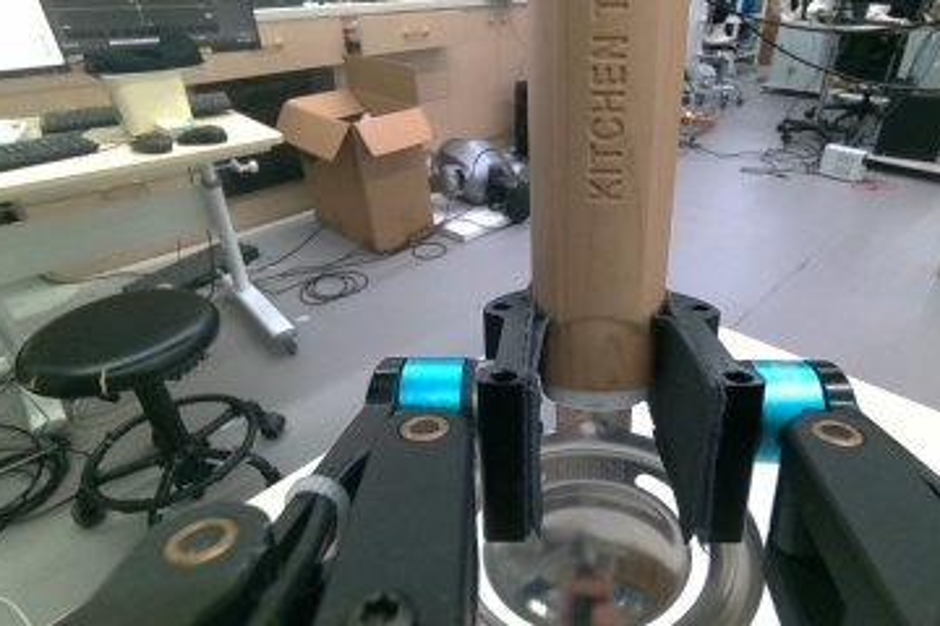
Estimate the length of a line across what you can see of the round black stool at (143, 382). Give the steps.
Real size ≈ 43.0 cm
Edges: (109, 298), (190, 496)
Size in the image = √((190 − 109)² + (496 − 298)²) = 214 px
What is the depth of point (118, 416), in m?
1.476
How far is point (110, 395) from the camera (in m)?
0.944
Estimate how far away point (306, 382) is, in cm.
160.3
